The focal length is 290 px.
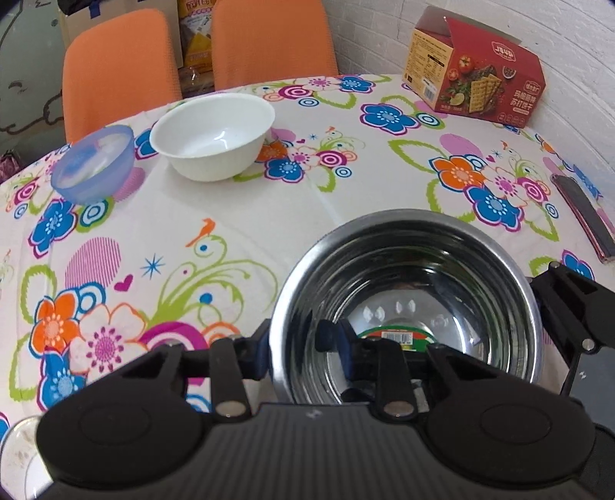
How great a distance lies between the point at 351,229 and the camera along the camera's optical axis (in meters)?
0.142

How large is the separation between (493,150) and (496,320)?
306mm

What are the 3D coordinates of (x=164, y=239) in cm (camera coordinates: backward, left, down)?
(-20.5, 12.3, -1.3)

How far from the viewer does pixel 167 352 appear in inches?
3.50

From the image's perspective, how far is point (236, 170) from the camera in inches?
9.13

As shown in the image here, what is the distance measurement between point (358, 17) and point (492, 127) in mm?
714

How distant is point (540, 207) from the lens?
274 millimetres

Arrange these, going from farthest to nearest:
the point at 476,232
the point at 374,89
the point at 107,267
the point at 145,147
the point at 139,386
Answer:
the point at 374,89
the point at 145,147
the point at 107,267
the point at 476,232
the point at 139,386

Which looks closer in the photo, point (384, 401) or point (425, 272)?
point (384, 401)

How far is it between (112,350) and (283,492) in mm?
178

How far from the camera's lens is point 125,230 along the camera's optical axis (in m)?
0.207

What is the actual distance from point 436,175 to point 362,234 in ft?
0.604

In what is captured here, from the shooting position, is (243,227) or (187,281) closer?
(187,281)

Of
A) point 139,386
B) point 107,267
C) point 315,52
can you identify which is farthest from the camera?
point 315,52

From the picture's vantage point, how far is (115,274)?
0.183 meters

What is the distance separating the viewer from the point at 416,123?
0.339 m

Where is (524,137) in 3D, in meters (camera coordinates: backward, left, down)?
(-0.383, -0.372, -0.212)

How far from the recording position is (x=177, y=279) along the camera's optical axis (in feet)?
0.614

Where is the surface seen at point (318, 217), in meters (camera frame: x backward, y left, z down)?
(-0.229, -0.001, -0.031)

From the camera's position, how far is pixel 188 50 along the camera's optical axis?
0.783 m

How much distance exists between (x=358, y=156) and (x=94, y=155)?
0.297 meters

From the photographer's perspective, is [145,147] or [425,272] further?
[145,147]

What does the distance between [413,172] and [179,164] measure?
223 millimetres
